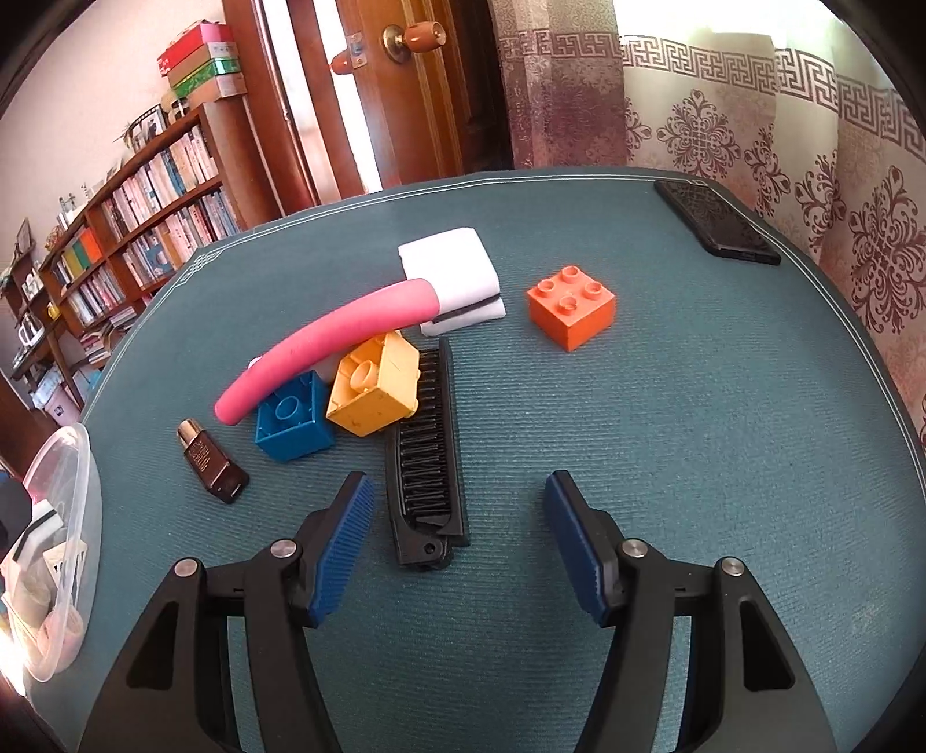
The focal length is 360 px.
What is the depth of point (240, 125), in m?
0.782
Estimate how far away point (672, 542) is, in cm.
10.3
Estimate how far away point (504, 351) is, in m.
0.178
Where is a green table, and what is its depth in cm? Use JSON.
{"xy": [694, 433], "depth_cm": 12.8}
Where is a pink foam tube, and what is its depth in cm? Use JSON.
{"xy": [330, 339], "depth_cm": 13.5}
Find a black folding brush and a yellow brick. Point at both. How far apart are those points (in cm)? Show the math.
Black folding brush: pixel (425, 457), depth ≈ 13.2 cm
Yellow brick: pixel (373, 391), depth ≈ 12.4 cm
Offset across the image ≈ 3.1 cm
Depth offset = 13.2 - 12.4 = 0.8 cm
Distance = √(offset across the image² + depth offset²) = √(3.1² + 0.8²) = 3.2 cm
